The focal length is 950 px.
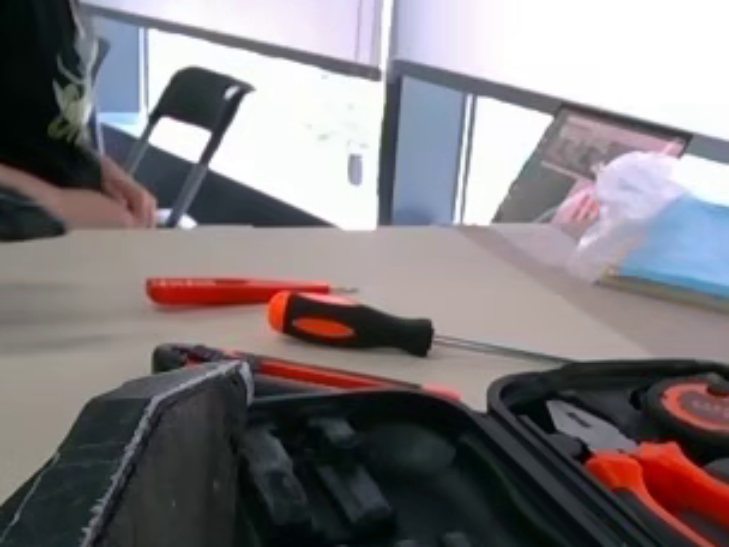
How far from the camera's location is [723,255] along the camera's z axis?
0.649 metres

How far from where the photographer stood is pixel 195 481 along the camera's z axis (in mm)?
83

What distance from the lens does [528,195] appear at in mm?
1170

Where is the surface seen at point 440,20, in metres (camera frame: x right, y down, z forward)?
(0.111, -0.357, 1.374)

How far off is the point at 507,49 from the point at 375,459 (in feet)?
3.361

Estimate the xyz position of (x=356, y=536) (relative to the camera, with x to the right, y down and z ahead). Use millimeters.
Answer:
(-2, 81, 289)

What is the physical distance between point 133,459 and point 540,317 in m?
0.511

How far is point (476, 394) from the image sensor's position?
446mm

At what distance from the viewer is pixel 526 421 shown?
0.335 meters

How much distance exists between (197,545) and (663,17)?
3.635 ft

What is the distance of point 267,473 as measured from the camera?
307 mm

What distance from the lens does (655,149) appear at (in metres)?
1.012

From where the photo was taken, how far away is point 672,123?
1.069 metres

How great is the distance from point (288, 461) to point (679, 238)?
0.457 meters

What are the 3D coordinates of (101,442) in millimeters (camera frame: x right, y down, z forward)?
(-19, 13, 72)

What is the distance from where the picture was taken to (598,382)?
15.41 inches
